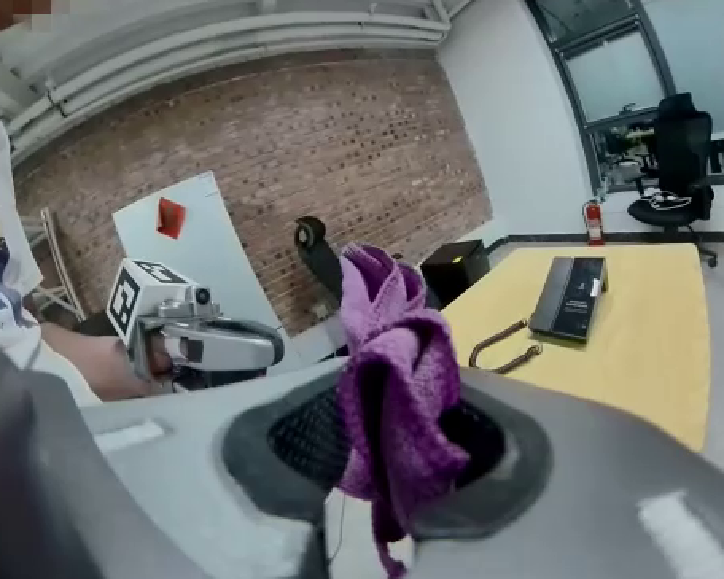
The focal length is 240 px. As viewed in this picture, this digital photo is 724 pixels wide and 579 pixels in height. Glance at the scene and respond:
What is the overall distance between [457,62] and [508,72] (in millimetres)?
616

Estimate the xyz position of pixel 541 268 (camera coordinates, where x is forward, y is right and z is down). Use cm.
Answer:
(60.3, 53.1, -4.6)

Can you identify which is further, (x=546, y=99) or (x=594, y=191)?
(x=594, y=191)

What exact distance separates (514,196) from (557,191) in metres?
0.466

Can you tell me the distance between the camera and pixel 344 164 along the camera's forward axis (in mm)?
1725

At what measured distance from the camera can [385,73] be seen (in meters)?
1.671

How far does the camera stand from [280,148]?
59.94 inches

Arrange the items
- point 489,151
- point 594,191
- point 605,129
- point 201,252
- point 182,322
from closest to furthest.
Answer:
point 182,322
point 201,252
point 605,129
point 594,191
point 489,151

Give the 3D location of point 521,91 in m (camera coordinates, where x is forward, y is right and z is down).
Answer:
(1.389, 1.378, -1.703)

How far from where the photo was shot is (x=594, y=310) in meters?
0.320

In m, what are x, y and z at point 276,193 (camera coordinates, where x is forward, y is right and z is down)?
(1.581, -0.619, -0.656)

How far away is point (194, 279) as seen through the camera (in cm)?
98.1

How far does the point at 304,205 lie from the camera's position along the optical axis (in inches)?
65.97

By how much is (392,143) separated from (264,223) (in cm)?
125.5

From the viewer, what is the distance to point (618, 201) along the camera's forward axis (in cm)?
125.2

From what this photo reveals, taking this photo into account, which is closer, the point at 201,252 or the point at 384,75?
the point at 201,252

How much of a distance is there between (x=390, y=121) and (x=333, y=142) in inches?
23.42

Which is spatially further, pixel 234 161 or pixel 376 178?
pixel 376 178

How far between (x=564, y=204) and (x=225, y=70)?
3058mm

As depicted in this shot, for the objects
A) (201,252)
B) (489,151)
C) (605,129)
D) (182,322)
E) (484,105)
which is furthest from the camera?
(489,151)

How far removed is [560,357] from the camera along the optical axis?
0.331 meters

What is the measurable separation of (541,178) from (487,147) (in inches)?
26.25

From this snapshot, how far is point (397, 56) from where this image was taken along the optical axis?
5.458ft
